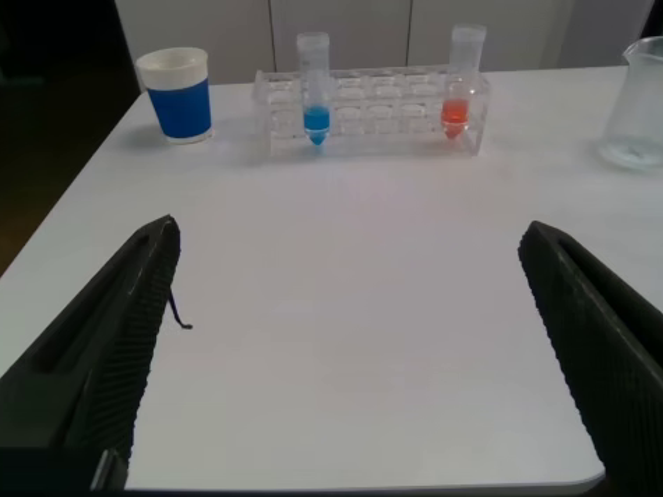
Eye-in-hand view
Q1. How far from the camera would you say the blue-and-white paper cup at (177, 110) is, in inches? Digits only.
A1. 20.0

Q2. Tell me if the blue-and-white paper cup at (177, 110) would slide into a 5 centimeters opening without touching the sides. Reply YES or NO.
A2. NO

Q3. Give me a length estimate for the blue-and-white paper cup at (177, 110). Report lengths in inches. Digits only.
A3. 4.1

